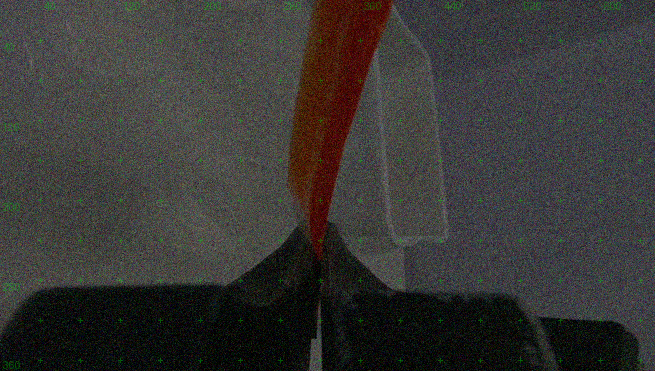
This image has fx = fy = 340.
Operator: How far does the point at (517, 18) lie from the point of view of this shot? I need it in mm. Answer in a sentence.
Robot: From where the picture was taken, the point at (517, 18) is about 724 mm away.
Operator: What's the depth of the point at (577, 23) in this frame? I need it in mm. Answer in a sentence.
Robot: The point at (577, 23) has a depth from the camera of 735 mm.
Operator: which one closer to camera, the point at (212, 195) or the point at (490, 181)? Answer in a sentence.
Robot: Between the point at (212, 195) and the point at (490, 181), the one closer to the camera is the point at (212, 195).
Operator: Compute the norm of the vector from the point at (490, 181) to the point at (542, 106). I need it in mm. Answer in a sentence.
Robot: Between the point at (490, 181) and the point at (542, 106), the distance is 215 mm.
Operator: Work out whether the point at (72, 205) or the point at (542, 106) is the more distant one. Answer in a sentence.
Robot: Out of the point at (72, 205) and the point at (542, 106), the one further from the camera is the point at (542, 106).
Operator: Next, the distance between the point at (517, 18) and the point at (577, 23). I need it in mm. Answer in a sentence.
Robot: The Euclidean distance from the point at (517, 18) to the point at (577, 23) measures 139 mm.
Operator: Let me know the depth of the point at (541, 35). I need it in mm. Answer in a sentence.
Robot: The z-distance from the camera to the point at (541, 35) is 773 mm.
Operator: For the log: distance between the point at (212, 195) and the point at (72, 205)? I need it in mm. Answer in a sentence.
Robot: The point at (212, 195) and the point at (72, 205) are 141 mm apart.
